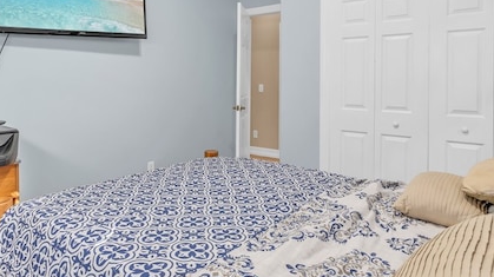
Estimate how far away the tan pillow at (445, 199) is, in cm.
137.1
